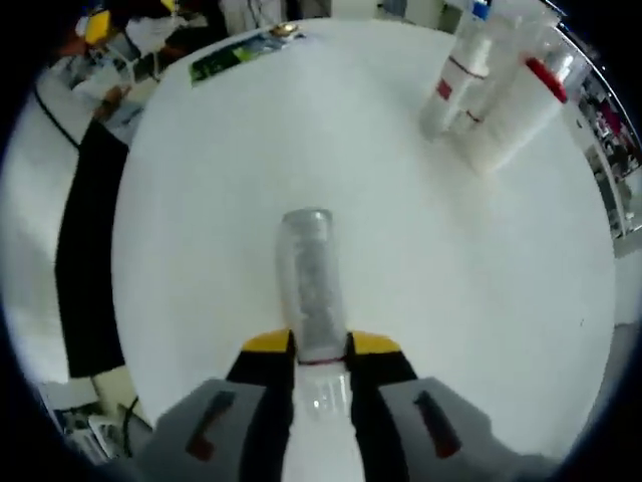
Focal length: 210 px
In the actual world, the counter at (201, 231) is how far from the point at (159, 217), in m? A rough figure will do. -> 0.06 m
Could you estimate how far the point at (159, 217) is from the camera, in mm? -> 152 mm
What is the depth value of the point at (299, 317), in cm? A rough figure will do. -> 10 cm
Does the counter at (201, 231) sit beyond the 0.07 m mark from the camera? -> yep
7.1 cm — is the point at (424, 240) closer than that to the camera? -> nope
